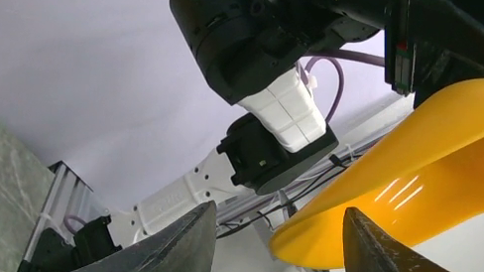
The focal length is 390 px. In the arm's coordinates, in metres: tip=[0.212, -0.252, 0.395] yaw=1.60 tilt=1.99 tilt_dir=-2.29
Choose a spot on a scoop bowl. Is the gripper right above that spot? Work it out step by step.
Scoop bowl: at (474, 154)
Going straight down, the gripper lands at: (278, 212)
Offset right in the picture ≈ 0.023 m
Offset up in the picture ≈ 0.017 m
Picture right, in the arm's axes = (cos(yaw), sin(yaw)) = (cos(1.60), sin(1.60)) = (-0.029, 1.000)
Picture up, in the arm's axes = (-sin(yaw), cos(yaw)) = (-1.000, -0.029)
Move = offset right * picture right + offset up * picture up = 0.023 * (-0.029, 1.000) + 0.017 * (-1.000, -0.029) = (-0.018, 0.023) m
New position = tip + move = (0.212, -0.252) + (-0.018, 0.023) = (0.194, -0.229) m
Length of the move = sqrt((-0.018)^2 + 0.023^2) = 0.029 m
Lined up (within 0.02 m)? 0.029 >= 0.02, so no
